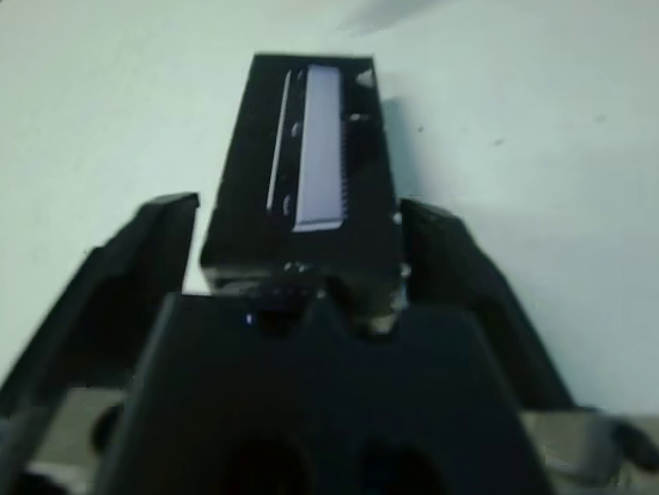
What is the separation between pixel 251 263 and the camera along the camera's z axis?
3.65 inches

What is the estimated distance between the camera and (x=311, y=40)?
8.84 inches

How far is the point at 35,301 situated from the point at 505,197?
0.242 metres

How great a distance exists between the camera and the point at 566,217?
5.37 inches

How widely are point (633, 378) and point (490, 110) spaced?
0.380 ft

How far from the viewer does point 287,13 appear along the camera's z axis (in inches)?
9.71

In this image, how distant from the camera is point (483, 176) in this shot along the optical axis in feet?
0.497

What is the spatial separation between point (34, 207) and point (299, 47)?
0.689 feet

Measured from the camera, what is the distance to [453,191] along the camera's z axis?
0.498 ft

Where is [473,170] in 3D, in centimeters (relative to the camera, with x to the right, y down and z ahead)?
(6.0, -3.3, 15.4)

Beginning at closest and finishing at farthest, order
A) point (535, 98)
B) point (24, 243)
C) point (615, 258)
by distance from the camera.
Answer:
point (615, 258) < point (535, 98) < point (24, 243)

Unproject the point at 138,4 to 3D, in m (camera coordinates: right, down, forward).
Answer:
(-0.189, -0.242, 0.325)

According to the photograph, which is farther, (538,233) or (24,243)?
(24,243)

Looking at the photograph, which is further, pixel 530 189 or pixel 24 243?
pixel 24 243

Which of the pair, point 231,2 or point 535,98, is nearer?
point 535,98

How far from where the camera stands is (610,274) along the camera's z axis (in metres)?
0.125

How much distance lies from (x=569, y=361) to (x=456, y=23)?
17.8 cm

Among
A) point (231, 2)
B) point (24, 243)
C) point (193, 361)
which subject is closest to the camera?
point (193, 361)

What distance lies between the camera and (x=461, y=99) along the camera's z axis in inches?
6.77

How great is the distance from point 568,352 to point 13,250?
0.294 meters

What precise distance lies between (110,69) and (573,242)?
344 millimetres

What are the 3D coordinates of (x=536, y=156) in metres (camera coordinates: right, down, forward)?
(0.084, -0.037, 0.150)

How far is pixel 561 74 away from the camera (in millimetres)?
164
